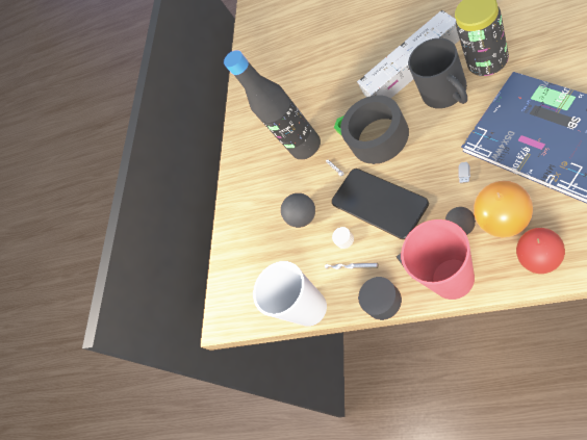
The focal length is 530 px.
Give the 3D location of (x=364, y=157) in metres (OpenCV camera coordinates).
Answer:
(0.117, -0.102, 0.859)

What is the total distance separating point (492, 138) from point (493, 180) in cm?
6.6

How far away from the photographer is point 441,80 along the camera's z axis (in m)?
0.80

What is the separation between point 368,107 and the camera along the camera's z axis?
34.55 inches

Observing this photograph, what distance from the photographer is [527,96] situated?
0.77m

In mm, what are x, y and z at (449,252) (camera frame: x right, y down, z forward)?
(216, 45, 713)

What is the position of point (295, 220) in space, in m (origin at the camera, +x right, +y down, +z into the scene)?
(0.004, 0.000, 0.843)

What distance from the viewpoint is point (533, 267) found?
637mm

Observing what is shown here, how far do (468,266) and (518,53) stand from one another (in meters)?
0.41

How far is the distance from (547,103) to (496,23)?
14.0 centimetres

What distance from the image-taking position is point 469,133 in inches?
31.78

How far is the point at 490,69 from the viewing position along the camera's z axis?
0.82m

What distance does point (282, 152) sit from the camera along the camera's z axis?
38.46 inches

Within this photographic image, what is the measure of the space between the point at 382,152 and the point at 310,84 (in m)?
0.26

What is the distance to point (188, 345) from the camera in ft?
3.40

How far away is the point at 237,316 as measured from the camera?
868 millimetres
